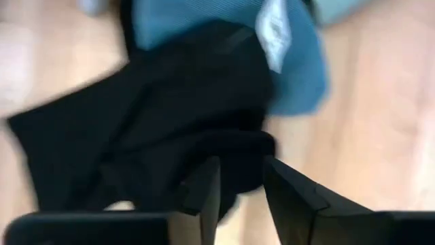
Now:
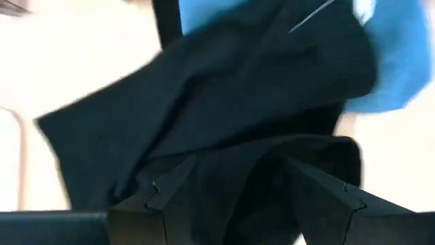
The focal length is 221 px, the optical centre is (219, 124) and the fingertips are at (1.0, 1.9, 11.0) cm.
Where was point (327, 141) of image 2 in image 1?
[251, 136]
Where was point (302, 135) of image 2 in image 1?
[229, 132]
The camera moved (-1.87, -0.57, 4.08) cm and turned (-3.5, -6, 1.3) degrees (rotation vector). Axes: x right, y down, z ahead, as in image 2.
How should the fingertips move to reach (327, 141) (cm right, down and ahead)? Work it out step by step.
Same point in image 1: (251, 136)
Lens distortion: small
Without the rotation = (251, 136) rotated by (3.5, 6, -1.3) degrees = (275, 122)
Shift in x = 275 - 327 = -52 px
Pixels from centre = 275 - 219 = 56 px
Depth = (focal length · move right - pixels from centre · move ahead) / shift = (221 · (-1.87) - 56 · 4.08) / (-52) = (-413.27 - 228.48) / (-52) = -641.75 / (-52) = 12.3 cm
Right of the camera = (x - centre x) · depth / focal length = (327 - 219) · 12.3 / 221 = 6.0 cm
Down from the camera = (y - centre y) · depth / focal length = (141 - 124) · 12.3 / 221 = 0.9 cm
From the fingertips = (right, down, depth) - fingertips = (6.0, 0.9, 12.3) - (1.0, 1.9, 11.0) = (5.0, -1.0, 1.3) cm
Would closing now pinch that exact spot? no
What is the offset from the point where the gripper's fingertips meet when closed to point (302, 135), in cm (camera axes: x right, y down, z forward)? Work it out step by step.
Same point in image 1: (229, 132)
Lens distortion: small
Without the rotation = (229, 132) rotated by (3.5, 6, -1.3) degrees = (252, 118)
Shift in x = 252 - 302 = -50 px
Pixels from centre = 252 - 219 = 33 px
Depth = (focal length · move right - pixels from centre · move ahead) / shift = (221 · (-1.87) - 33 · 4.08) / (-50) = (-413.27 - 134.64) / (-50) = -547.91 / (-50) = 11.0 cm
Right of the camera = (x - centre x) · depth / focal length = (302 - 219) · 11.0 / 221 = 4.1 cm
Down from the camera = (y - centre y) · depth / focal length = (135 - 124) · 11.0 / 221 = 0.5 cm
From the fingertips = (right, down, depth) - fingertips = (4.1, 0.5, 11.0) - (1.0, 1.9, 11.0) = (3.1, -1.4, 0.0) cm
Would closing now pinch that exact spot? maybe
